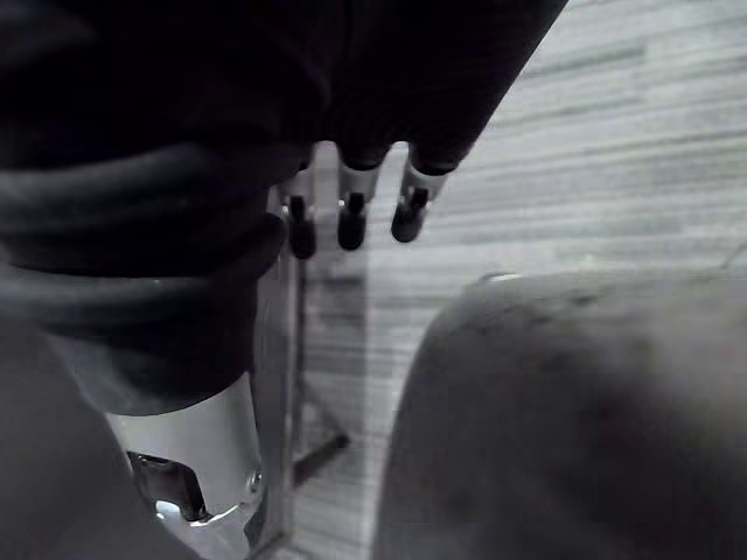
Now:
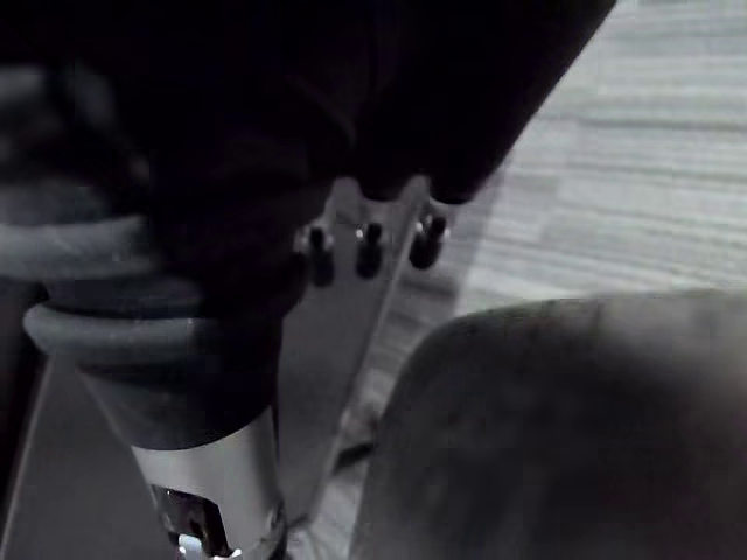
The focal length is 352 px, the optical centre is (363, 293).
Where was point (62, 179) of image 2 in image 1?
on the gripper
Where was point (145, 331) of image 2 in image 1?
moved
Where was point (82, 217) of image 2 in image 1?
on the gripper
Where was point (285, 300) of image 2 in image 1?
on the gripper
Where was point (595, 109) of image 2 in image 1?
hidden
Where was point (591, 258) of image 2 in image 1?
[458, 214]
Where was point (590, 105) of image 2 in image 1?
hidden
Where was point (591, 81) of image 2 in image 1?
hidden
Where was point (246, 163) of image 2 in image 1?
on the gripper
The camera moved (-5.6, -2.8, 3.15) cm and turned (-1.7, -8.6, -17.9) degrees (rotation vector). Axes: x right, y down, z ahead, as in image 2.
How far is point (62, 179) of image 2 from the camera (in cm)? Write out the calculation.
Same point in image 1: it moves with the camera, so can't triangulate
Depth by eye ≈ 4.2 cm
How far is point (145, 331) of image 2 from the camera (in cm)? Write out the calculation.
Same point in image 1: it moved, so can't triangulate
Depth by eye ≈ 5.9 cm
